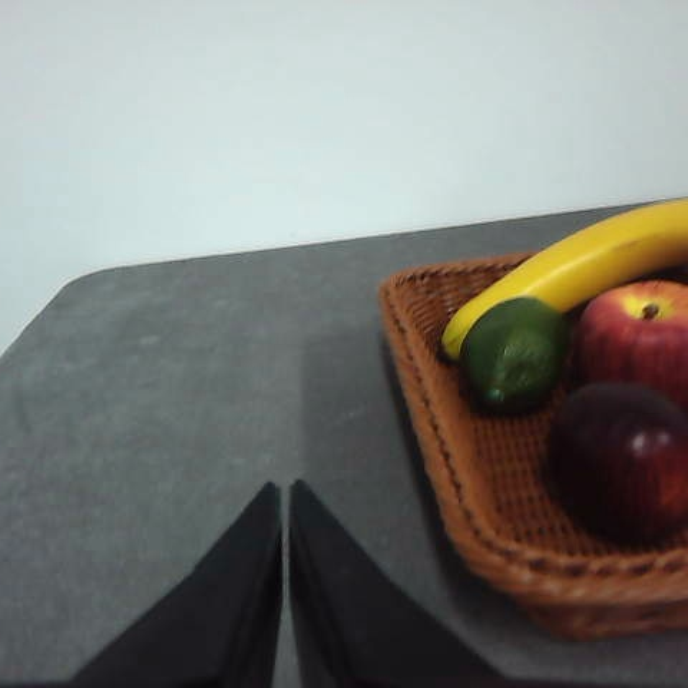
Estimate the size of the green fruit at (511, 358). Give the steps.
Physical size ≈ 6.9 cm
Edges: (482, 405), (545, 305)
Size in the image = √((545 − 482)² + (405 − 305)²) = 118 px
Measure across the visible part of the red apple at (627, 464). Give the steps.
Physical size ≈ 6.6 cm
Edges: (627, 383), (627, 541)
Size in the image = 541 − 383 = 158 px
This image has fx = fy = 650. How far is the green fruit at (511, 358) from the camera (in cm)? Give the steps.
Distance = focal length × physical size ÷ size in the image = 650 × 6.9 ÷ 118 = 38.0 cm
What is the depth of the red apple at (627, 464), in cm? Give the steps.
Distance = focal length × physical size ÷ size in the image = 650 × 6.6 ÷ 158 = 27.2 cm
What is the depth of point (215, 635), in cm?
7.5
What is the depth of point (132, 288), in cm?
69.2
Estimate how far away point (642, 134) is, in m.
0.689
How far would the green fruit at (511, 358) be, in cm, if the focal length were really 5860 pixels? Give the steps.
Distance = focal length × physical size ÷ size in the image = 5860 × 6.9 ÷ 118 = 342.7 cm
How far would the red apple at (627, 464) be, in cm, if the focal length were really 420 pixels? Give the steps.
Distance = focal length × physical size ÷ size in the image = 420 × 6.6 ÷ 158 = 17.5 cm
